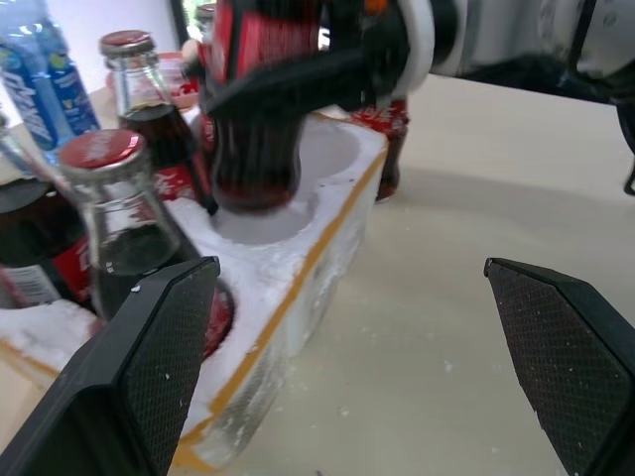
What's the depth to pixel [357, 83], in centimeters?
17.3 cm.

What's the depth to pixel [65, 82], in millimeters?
416 mm.

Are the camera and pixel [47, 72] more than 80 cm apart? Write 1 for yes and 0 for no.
0

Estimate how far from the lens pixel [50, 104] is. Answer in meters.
0.415 m.

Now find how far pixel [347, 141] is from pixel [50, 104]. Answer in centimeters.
33.3 cm.

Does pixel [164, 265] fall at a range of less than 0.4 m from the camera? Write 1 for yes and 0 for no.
1

